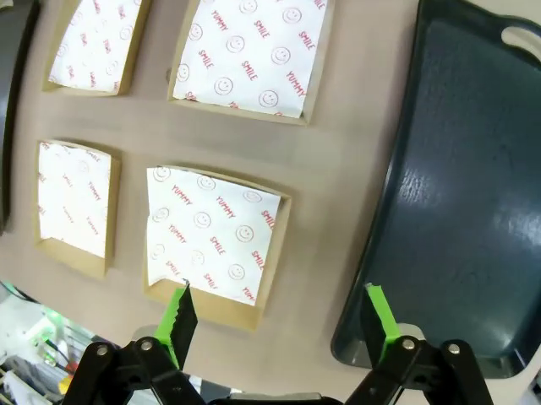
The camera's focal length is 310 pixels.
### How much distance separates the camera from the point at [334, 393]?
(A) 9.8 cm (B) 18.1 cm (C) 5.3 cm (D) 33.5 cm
(D) 33.5 cm

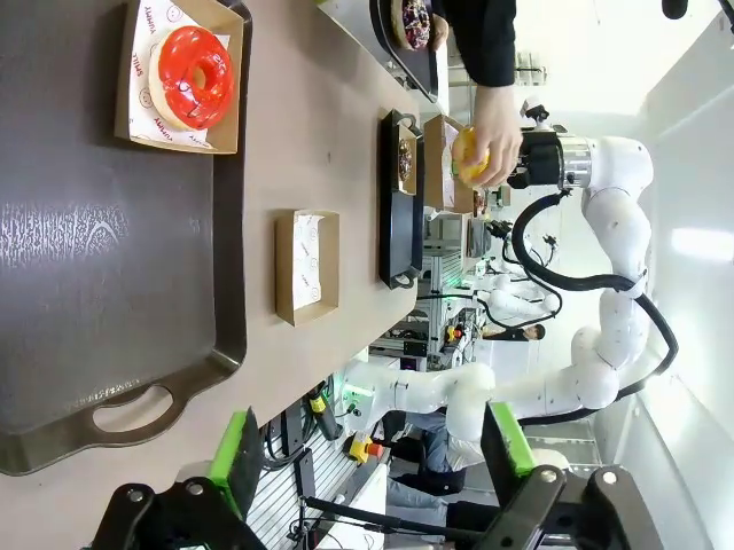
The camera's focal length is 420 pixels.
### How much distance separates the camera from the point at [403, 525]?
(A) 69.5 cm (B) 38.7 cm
(A) 69.5 cm

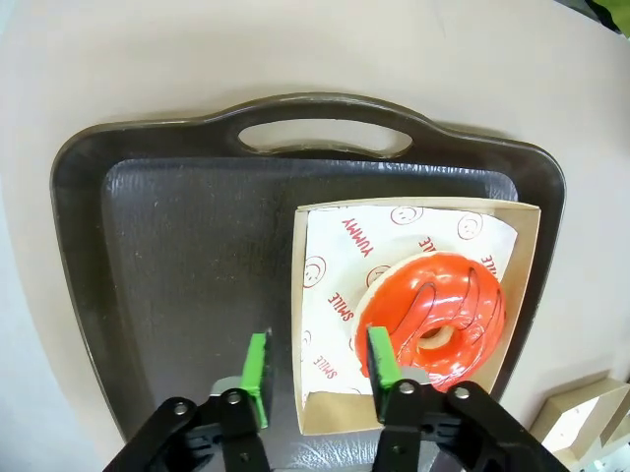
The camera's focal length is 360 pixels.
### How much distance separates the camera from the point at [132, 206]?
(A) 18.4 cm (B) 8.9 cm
(A) 18.4 cm

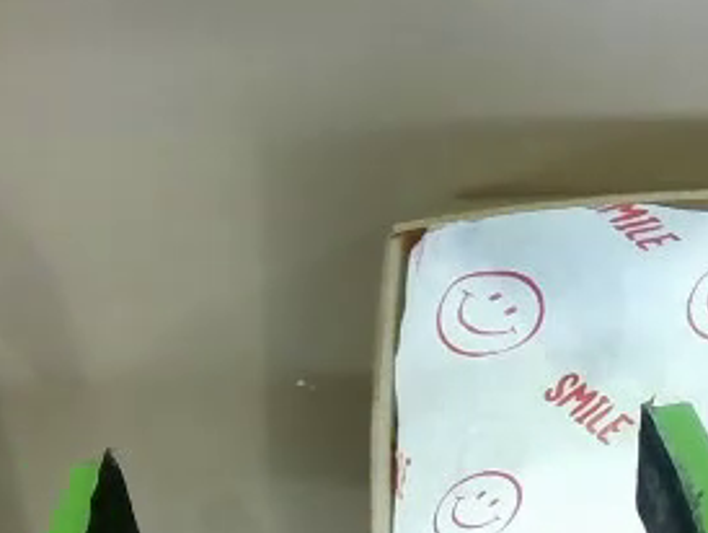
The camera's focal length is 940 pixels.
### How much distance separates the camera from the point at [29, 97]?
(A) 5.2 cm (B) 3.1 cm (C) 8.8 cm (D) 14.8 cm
(D) 14.8 cm

